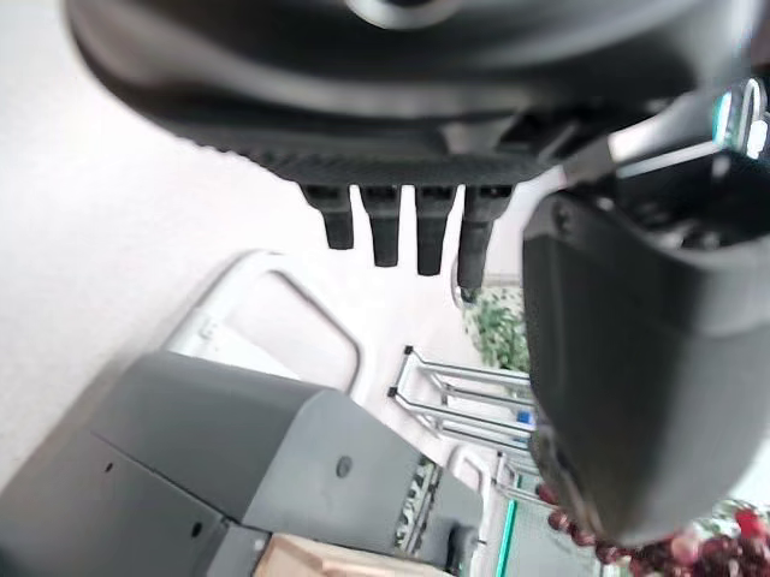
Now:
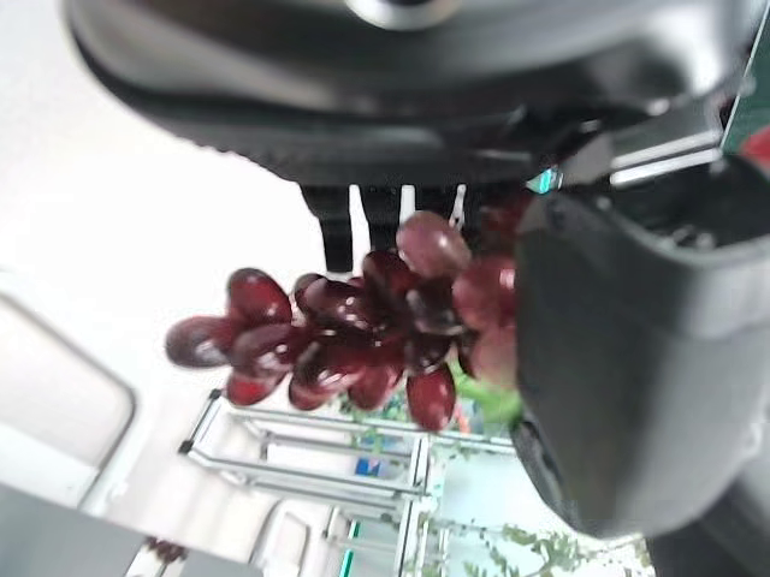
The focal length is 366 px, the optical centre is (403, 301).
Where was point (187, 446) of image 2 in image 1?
[393, 391]
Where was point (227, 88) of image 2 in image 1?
on the gripper
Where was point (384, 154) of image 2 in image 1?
on the gripper
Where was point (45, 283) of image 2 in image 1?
[300, 260]
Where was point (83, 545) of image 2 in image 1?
[394, 458]
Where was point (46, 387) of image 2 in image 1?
[307, 341]
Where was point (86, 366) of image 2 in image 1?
[328, 325]
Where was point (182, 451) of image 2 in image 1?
[390, 395]
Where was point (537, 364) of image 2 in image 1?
on the gripper
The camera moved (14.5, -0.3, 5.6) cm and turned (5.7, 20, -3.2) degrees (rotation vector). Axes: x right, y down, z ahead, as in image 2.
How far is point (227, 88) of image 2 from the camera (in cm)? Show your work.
In image 1: it moves with the camera, so can't triangulate
Depth ≈ 5.2 cm
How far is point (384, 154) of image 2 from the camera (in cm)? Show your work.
In image 1: it moves with the camera, so can't triangulate
Depth ≈ 6.4 cm
